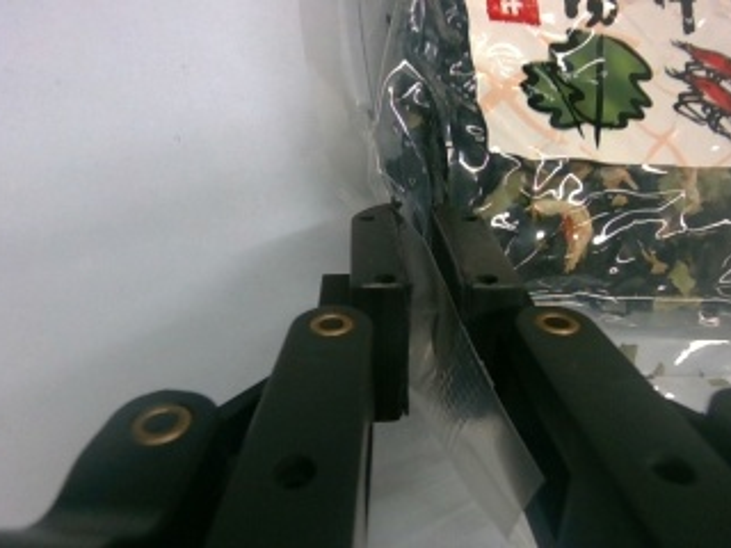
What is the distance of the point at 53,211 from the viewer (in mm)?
106

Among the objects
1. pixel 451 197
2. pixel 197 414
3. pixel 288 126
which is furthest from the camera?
pixel 288 126

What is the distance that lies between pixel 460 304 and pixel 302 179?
57 mm

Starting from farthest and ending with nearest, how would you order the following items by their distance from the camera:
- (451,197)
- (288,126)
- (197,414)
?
1. (288,126)
2. (451,197)
3. (197,414)

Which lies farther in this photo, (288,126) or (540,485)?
(288,126)

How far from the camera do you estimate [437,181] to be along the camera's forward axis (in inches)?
3.86

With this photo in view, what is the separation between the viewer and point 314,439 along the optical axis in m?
0.054

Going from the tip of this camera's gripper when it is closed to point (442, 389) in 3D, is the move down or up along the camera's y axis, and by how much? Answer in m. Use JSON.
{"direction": "down", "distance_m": 0.025}

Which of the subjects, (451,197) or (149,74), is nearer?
(451,197)

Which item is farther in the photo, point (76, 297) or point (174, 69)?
point (174, 69)

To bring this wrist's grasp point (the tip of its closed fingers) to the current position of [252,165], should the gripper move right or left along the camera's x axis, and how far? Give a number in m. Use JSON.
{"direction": "left", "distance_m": 0.035}

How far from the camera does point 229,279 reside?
0.352 ft

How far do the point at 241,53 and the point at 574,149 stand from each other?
0.085m

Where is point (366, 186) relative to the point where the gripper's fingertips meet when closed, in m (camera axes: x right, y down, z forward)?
(-0.008, -0.016, 0.007)

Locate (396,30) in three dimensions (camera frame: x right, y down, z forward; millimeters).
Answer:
(7, -52, 105)

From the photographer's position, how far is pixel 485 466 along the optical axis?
0.258 feet

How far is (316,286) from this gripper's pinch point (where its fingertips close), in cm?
2.1

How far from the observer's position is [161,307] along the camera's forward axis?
103 mm

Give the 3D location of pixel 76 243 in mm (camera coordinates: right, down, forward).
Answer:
(-60, -6, 104)

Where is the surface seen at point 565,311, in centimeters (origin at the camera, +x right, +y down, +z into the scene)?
(3.1, 0.6, 7.5)

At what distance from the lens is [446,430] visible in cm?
8.8

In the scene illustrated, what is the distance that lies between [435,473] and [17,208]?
103 mm

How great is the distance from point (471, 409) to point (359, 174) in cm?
6.0

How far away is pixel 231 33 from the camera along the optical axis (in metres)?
0.128

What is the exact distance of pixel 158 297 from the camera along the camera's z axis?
103 mm

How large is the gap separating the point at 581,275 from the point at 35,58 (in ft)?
0.430

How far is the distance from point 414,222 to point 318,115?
38 mm
